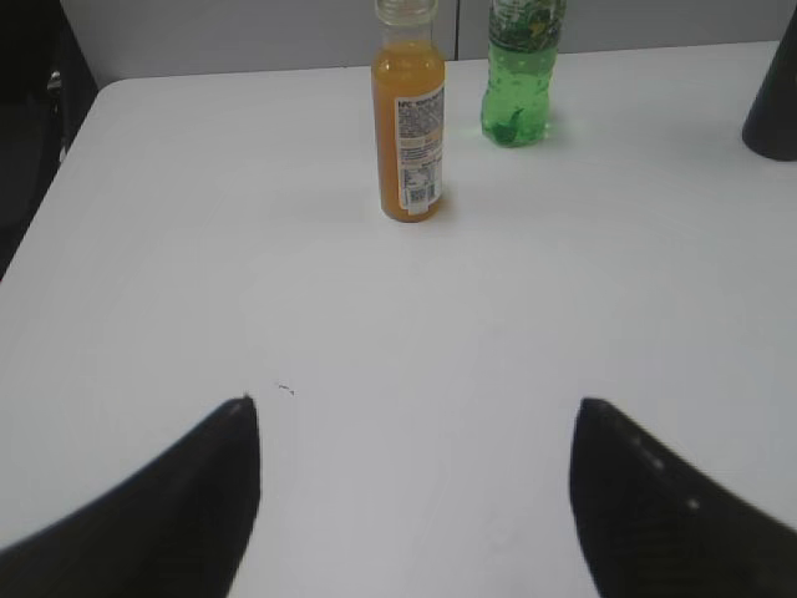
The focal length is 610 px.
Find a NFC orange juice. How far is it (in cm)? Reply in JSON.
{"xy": [409, 125], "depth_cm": 43.3}
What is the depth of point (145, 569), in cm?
7.3
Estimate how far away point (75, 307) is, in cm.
44.5
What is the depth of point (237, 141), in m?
0.585
